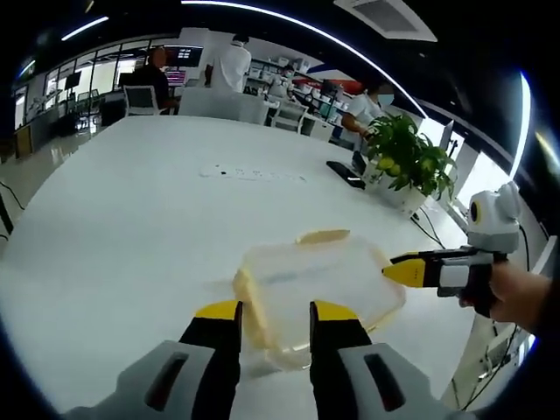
> Camera distance of the point at x=304, y=187?
(a) 250 millimetres (b) 442 millimetres
b
> Nearer to camera: the point at x=307, y=62, or the point at x=417, y=178?
(a) the point at x=417, y=178 (b) the point at x=307, y=62
a
> Has the point at x=340, y=166 got more than 900 millimetres of space between it and the camera?
(a) Yes (b) No
b
> Say the depth of the point at x=398, y=169.
(a) 472 millimetres (b) 261 millimetres
a
> The point at x=298, y=106 is it farther from camera than the point at x=309, y=67?
(a) Yes (b) No
b
